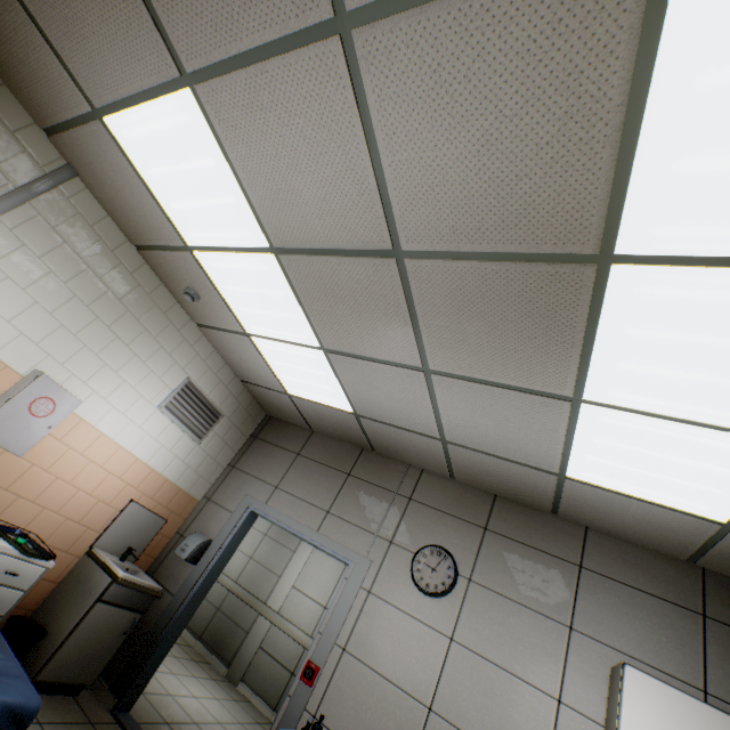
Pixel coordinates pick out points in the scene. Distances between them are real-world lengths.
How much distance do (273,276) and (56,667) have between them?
3789 mm

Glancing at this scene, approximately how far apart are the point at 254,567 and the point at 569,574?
6085 mm

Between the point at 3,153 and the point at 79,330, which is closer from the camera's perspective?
the point at 3,153

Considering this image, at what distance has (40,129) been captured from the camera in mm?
2854

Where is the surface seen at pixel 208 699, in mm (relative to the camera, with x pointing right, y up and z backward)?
(-2103, -4489, -4895)

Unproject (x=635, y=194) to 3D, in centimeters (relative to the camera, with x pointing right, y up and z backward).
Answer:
(100, 63, -135)

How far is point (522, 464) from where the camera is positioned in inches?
123

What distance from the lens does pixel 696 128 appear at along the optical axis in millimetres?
1150

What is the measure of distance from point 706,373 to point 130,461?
4765 millimetres

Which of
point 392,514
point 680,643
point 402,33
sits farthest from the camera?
point 392,514

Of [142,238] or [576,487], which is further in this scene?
[142,238]

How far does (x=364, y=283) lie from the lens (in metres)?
2.39

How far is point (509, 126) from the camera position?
1381 millimetres

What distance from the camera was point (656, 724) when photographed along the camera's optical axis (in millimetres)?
2174

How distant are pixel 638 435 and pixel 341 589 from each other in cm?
291

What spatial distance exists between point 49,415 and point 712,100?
4.36 m

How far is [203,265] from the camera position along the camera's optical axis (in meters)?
3.19

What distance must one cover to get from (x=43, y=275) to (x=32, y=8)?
1.79m

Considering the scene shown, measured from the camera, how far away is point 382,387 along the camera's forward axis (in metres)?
3.26

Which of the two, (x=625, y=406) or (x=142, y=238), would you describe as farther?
(x=142, y=238)

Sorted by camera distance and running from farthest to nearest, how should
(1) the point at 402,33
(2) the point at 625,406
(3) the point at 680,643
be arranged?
(3) the point at 680,643 → (2) the point at 625,406 → (1) the point at 402,33

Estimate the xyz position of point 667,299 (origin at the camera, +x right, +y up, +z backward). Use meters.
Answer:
(1.30, 0.28, -1.57)

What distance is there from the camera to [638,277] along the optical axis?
1.56m
